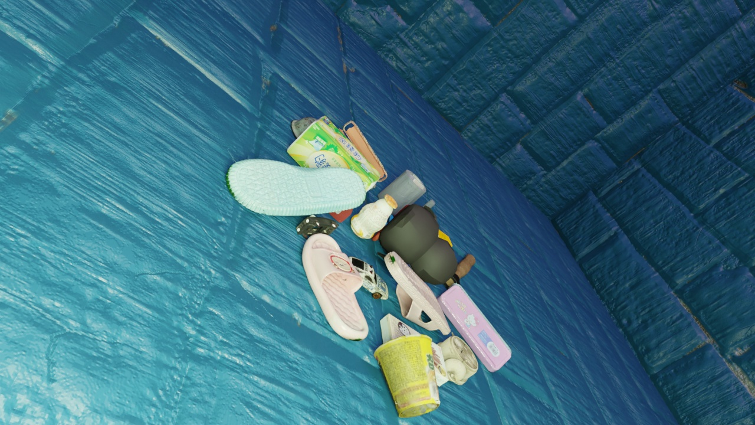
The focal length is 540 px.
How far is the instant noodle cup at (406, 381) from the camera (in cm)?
87.1
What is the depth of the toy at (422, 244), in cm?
118.8
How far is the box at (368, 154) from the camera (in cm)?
142.6
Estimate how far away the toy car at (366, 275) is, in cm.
104.8
